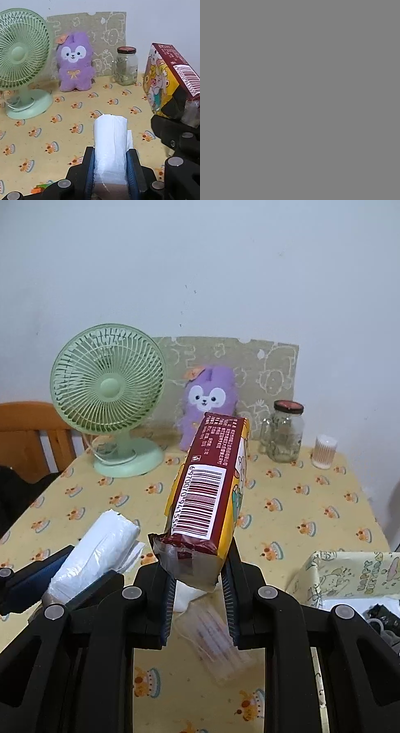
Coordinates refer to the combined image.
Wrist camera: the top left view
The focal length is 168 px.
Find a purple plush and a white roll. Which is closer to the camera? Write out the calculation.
Purple plush: pixel (74, 62), depth ≈ 57.4 cm
White roll: pixel (110, 144), depth ≈ 11.3 cm
Comparison: 11.3 < 57.4
Closer to the camera: white roll
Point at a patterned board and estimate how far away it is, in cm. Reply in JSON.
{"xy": [107, 27], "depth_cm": 62.6}
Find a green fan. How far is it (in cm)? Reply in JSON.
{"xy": [13, 60], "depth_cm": 34.4}
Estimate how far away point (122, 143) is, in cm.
11.6
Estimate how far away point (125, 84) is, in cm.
65.2
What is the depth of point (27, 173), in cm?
31.3
